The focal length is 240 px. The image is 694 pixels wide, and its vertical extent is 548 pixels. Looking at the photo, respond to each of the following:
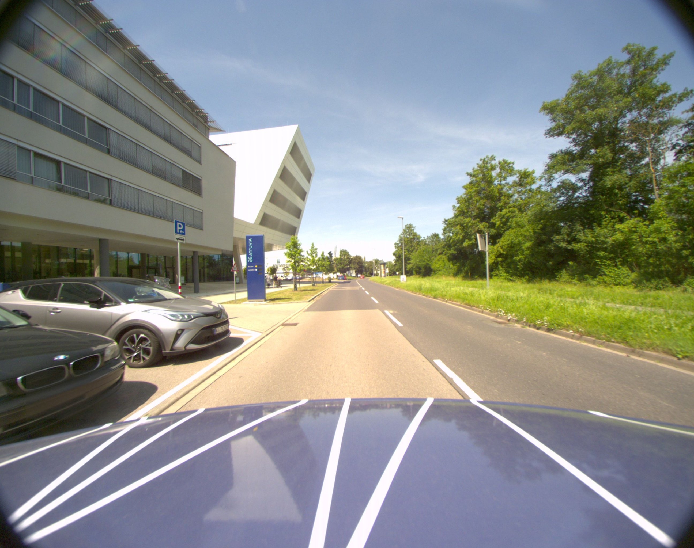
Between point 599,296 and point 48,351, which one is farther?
point 599,296

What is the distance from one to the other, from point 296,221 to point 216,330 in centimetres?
4789

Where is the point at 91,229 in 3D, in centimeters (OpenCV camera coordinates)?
(-1556, -287, 1478)

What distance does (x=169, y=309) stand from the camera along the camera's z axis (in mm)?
4786

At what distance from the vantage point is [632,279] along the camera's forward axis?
15592 millimetres

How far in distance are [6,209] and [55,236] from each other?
3.54 metres

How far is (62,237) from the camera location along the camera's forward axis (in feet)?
47.6

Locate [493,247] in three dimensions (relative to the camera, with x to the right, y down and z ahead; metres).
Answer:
(17.85, -3.63, 29.94)

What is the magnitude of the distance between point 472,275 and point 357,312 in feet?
109

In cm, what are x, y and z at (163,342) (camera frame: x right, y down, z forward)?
(-304, 108, 401)

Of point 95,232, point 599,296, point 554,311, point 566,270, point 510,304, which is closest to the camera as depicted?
point 554,311

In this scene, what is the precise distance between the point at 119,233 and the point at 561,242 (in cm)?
3288

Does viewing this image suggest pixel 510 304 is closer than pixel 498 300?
Yes

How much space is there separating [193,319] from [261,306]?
860 centimetres

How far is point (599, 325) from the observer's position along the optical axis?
18.3ft

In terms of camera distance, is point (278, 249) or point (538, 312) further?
point (278, 249)

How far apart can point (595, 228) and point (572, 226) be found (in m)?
1.37

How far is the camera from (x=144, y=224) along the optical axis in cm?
1787

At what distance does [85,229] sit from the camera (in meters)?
14.8

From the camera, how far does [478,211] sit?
114 ft

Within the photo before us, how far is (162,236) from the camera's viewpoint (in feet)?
63.7

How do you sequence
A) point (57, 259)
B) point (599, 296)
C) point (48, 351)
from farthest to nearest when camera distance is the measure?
point (57, 259)
point (599, 296)
point (48, 351)

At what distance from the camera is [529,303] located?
849cm
